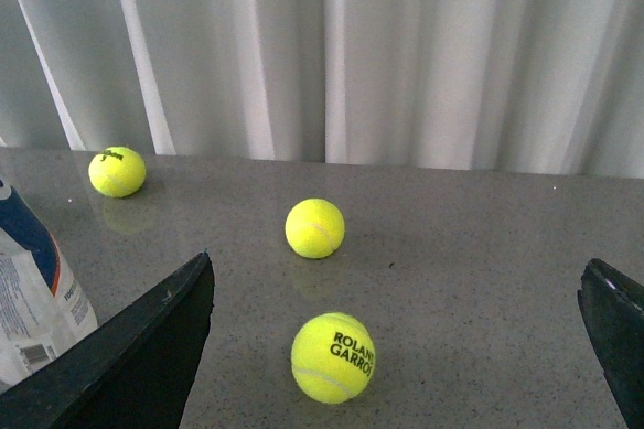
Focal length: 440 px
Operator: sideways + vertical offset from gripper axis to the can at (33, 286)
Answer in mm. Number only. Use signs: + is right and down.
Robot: -207, 129
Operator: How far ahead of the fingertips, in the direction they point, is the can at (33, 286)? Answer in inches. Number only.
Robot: 4.8
